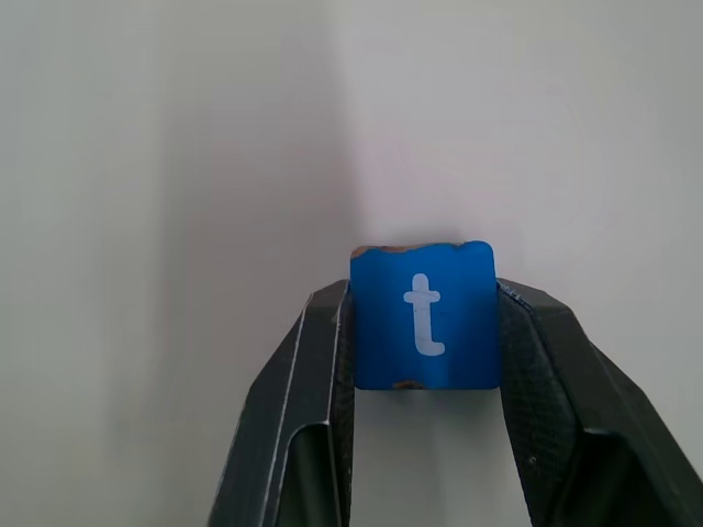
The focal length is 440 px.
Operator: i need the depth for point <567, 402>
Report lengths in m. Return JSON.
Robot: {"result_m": 0.061}
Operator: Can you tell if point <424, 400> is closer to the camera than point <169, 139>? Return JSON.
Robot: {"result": true}
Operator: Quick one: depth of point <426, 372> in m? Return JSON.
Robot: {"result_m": 0.091}
